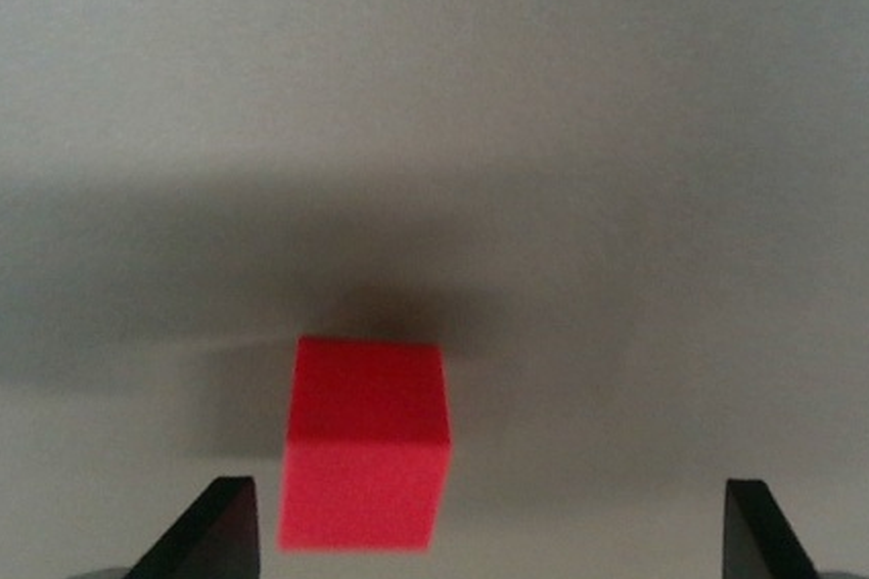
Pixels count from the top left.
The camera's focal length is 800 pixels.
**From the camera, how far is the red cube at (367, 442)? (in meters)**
0.164 m

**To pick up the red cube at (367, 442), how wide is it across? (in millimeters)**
34 mm

